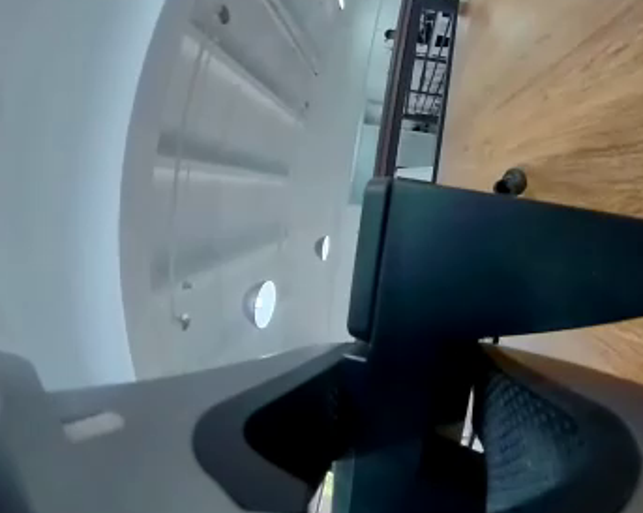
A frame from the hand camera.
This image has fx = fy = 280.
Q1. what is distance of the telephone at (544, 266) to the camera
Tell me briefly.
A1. About 0.2 feet.

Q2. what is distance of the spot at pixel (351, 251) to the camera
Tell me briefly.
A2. About 22.3 feet.

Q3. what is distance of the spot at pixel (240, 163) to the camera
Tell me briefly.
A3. About 15.7 feet.

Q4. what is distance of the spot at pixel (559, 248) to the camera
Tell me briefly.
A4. About 0.2 feet.

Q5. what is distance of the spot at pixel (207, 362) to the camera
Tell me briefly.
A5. About 15.0 feet.

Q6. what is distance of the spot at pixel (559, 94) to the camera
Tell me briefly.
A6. About 0.6 feet.

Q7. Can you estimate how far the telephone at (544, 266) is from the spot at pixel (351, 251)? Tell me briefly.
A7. About 22.1 feet apart.

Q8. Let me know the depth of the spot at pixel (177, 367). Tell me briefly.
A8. Its depth is about 12.5 feet.

